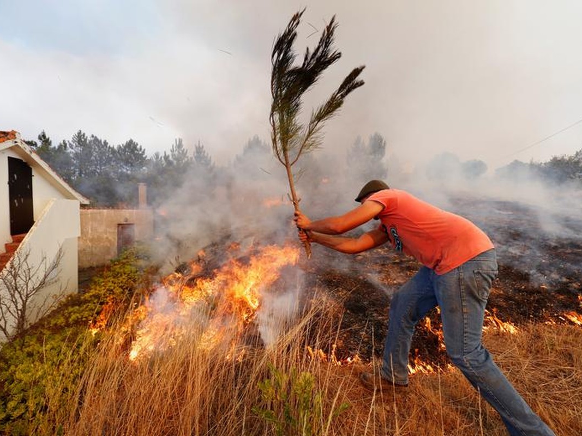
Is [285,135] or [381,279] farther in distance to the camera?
[381,279]

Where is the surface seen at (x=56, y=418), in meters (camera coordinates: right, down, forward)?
(-1.50, 1.29, 1.88)

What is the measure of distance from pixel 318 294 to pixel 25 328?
6.29 meters

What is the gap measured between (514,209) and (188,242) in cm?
1210

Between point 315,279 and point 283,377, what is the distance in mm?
4038

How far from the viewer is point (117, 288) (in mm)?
9392

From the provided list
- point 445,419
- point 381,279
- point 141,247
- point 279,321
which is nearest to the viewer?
point 445,419

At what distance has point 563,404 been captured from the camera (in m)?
2.17

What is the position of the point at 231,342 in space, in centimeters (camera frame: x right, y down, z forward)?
(-56, 119, 272)

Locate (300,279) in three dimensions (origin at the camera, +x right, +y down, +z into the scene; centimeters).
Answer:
(21, 120, 549)

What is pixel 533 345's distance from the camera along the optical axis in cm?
305

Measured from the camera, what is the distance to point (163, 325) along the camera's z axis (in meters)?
2.83

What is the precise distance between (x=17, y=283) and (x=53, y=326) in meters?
1.87

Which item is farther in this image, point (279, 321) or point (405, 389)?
point (279, 321)

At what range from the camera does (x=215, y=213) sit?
40.5 feet

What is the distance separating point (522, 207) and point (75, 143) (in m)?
34.1

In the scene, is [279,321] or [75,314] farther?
[75,314]

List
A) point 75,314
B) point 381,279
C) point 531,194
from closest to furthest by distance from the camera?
point 381,279 < point 75,314 < point 531,194

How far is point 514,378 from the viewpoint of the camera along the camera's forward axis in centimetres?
253

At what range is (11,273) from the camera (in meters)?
5.73

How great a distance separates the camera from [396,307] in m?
2.52

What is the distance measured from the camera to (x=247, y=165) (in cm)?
1616

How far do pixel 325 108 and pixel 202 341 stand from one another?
2.45 meters
